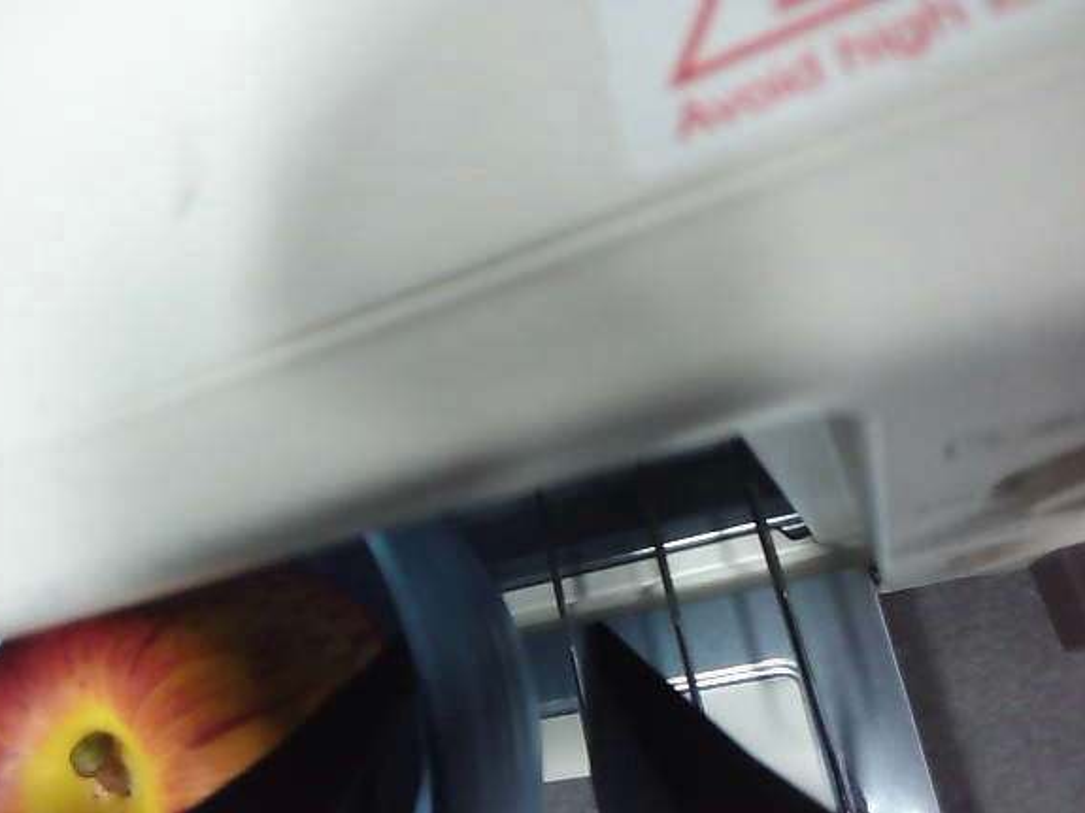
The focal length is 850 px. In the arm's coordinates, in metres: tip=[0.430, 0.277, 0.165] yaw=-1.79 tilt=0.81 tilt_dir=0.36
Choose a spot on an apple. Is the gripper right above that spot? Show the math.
Apple: at (99, 725)
Spot straight below the gripper: (508, 654)
Offset right in the picture ≈ -0.050 m
Offset up in the picture ≈ -0.010 m
Picture right, in the arm's axes = (cos(yaw), sin(yaw)) = (cos(-1.79), sin(-1.79)) = (-0.217, -0.976)
Picture up, in the arm's axes = (-sin(yaw), cos(yaw)) = (0.976, -0.217)
Move = offset right · picture right + offset up · picture up = -0.050 · (-0.217, -0.976) + (-0.010) · (0.976, -0.217) = (0.001, 0.051) m
Goal = tip + move = (0.430, 0.277) + (0.001, 0.051) = (0.431, 0.328) m
Distance to move = √(0.001² + 0.051²) = 0.051 m
Lined up (within 0.02 m)? 0.051 ≥ 0.02, so no
